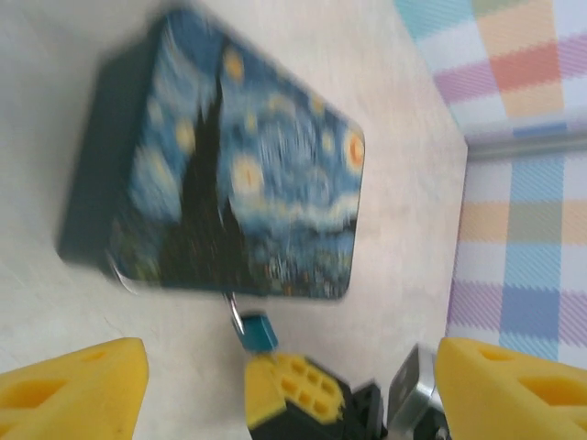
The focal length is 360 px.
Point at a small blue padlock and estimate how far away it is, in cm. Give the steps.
Location: (253, 327)
Edges: (235, 329), (266, 315)
Size in the image = sqrt((266 - 235)^2 + (329 - 315)^2) = 34 px
Actual size: about 2.2 cm
Distance = focal length * actual size / size in the image = 360 * 2.2 / 34 = 23.3 cm
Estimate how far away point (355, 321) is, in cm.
41.4
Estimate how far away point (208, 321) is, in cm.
26.0
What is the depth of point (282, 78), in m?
0.205
